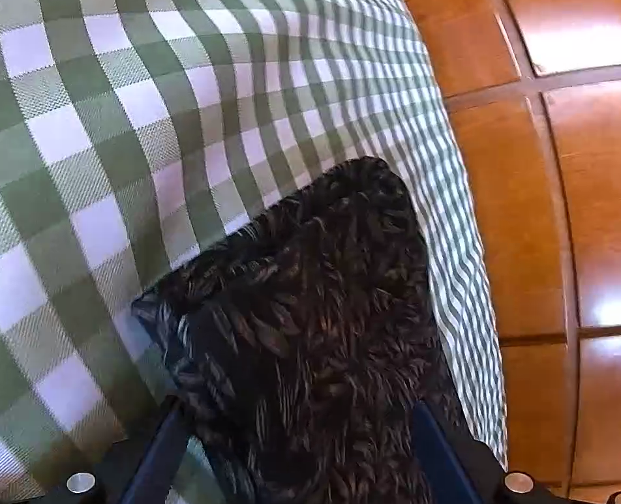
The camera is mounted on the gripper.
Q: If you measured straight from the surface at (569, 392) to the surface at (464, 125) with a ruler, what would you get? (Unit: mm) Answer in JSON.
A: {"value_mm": 506}
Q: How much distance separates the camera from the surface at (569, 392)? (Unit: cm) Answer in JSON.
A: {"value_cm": 59.7}
